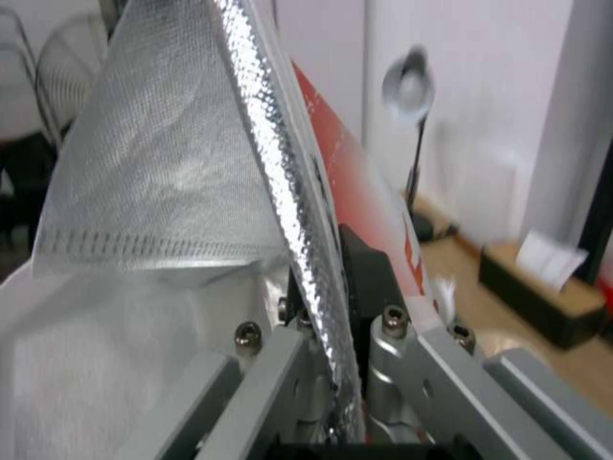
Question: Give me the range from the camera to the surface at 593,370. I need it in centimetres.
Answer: It's 60.6 centimetres away.

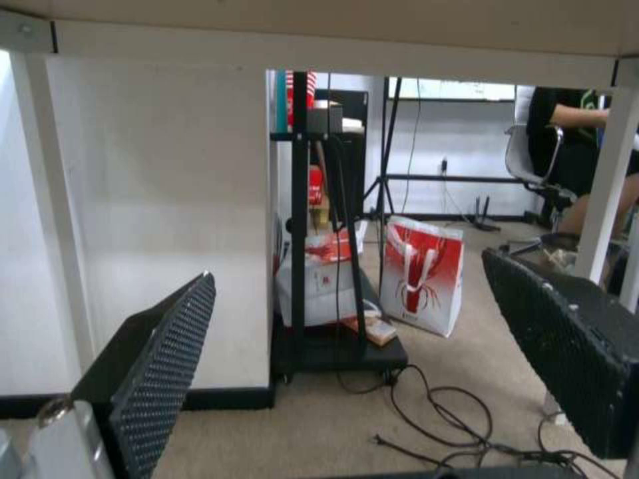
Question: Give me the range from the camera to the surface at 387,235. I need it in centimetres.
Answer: It's 135.5 centimetres away.

